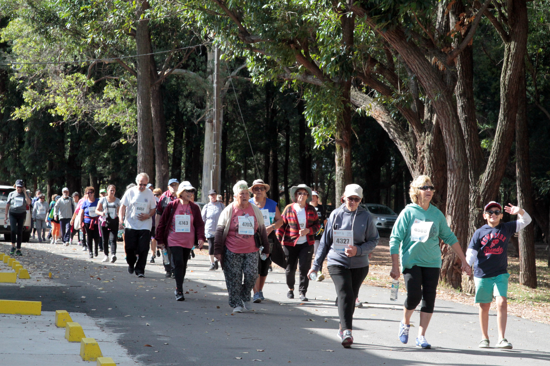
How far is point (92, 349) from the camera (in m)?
10.320
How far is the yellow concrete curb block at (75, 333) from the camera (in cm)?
1168.0
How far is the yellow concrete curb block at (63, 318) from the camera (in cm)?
1310.2
